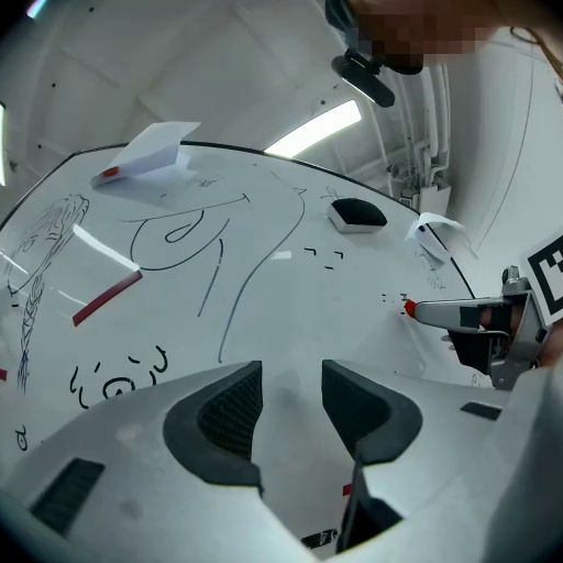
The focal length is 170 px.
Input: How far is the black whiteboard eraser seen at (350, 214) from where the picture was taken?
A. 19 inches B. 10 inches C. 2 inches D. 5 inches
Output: B
